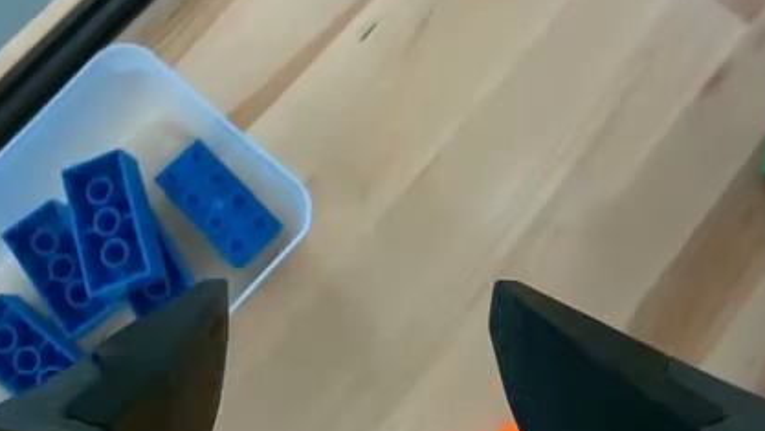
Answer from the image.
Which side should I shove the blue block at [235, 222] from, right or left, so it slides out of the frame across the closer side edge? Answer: right
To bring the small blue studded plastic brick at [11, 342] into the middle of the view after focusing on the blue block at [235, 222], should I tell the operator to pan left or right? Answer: left
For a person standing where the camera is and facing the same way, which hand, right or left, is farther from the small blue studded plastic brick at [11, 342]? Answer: right
